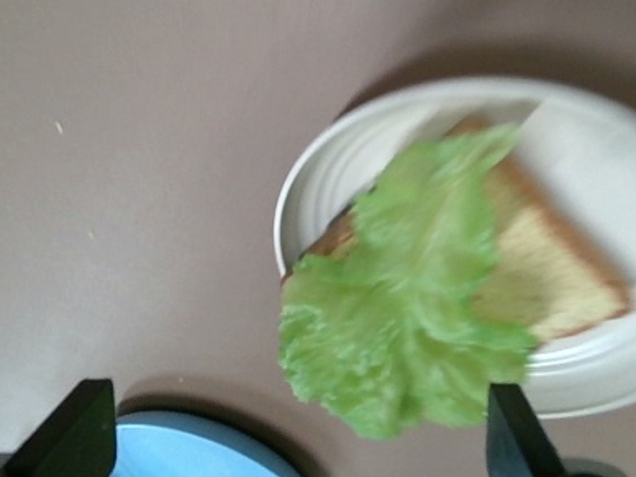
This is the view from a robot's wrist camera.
Taking min over x of the image's centre point and the bread at column 559, row 261, which would be picked, the centre or the object?
The centre
To check whether a tray fits between them, you run a ruler from the lettuce at column 412, row 302 toward the bread at column 559, row 261. Which way in the picture does it point, right or left?
Right
